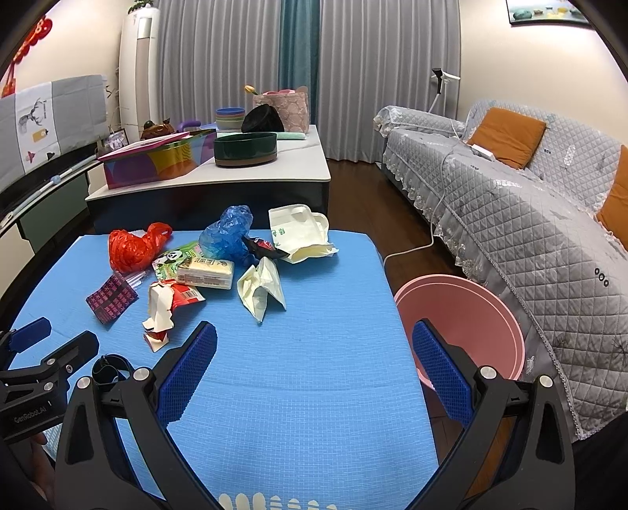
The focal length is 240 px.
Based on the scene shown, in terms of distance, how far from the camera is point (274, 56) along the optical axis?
1529 millimetres

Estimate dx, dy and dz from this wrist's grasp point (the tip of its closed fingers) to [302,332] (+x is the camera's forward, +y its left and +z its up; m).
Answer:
(0.135, 0.014, -0.048)

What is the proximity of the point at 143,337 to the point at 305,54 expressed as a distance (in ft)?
7.210

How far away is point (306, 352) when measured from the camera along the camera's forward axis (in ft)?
0.794

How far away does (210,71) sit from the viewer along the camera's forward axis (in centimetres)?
154.3

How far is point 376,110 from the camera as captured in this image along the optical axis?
72.35 inches

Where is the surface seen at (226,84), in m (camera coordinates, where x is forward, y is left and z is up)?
(1.645, 0.784, 1.554)

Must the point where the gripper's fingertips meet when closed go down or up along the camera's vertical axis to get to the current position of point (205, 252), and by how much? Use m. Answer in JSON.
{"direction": "up", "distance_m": 0.044}

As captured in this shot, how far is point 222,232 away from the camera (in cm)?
29.7

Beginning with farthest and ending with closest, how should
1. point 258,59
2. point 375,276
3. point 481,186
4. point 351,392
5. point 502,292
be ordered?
point 258,59
point 481,186
point 502,292
point 375,276
point 351,392

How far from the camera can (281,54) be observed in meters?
1.501

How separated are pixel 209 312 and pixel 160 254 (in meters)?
0.182

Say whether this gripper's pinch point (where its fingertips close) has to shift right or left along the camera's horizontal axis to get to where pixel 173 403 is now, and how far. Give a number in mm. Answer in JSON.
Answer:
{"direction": "left", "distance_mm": 49}

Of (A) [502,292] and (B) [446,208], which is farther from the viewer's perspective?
(B) [446,208]

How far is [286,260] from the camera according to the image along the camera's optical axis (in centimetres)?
33.4

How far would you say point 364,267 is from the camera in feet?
1.192

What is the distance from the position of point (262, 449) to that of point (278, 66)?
2325 millimetres

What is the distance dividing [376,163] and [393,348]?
2.186 metres

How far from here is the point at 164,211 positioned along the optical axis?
16.08 inches

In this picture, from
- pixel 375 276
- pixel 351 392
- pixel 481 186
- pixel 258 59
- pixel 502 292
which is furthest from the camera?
pixel 258 59

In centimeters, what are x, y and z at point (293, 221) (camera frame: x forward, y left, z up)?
(40.6, 3.4, 6.1)

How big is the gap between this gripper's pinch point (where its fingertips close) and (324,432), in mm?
124

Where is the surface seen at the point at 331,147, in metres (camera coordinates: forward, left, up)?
(2.082, -0.161, 1.023)

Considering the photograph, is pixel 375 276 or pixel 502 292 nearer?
pixel 375 276

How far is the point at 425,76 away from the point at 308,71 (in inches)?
42.80

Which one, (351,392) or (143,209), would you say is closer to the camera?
(351,392)

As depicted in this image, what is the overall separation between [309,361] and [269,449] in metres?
0.102
